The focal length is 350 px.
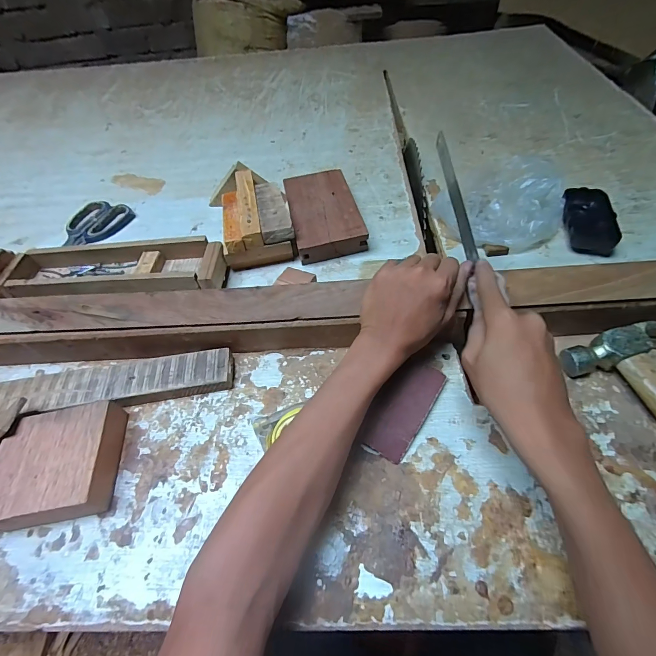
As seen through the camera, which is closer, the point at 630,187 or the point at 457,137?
the point at 630,187

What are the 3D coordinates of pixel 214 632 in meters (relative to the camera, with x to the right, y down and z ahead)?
(-0.057, 0.152, 0.177)

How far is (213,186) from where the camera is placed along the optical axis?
23.49 inches

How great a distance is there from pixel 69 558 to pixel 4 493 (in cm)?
7.5

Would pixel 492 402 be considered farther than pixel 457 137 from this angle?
No

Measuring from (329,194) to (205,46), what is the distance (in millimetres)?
1301

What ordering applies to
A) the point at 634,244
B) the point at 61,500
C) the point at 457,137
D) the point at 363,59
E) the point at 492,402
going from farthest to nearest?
1. the point at 363,59
2. the point at 457,137
3. the point at 634,244
4. the point at 61,500
5. the point at 492,402

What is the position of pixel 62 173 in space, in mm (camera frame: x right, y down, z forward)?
(-501, -291, 667)

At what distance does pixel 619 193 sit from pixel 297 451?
0.588 meters

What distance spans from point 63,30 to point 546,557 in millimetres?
2348

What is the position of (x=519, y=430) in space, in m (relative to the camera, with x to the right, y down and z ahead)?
(0.128, 0.069, 0.236)

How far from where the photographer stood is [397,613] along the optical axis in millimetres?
251

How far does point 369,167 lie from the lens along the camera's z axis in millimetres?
603

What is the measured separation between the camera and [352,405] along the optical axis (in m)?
0.271

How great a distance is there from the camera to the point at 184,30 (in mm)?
1529

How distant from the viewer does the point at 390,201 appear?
0.540 meters

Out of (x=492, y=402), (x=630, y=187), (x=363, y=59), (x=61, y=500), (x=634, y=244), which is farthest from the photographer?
(x=363, y=59)

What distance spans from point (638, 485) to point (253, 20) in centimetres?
167.9

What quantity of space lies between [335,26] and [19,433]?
5.177 feet

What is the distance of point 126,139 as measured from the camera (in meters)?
0.719

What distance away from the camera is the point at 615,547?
20.6 centimetres

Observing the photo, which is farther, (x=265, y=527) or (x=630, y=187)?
(x=630, y=187)

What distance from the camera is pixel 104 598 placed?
0.270 metres
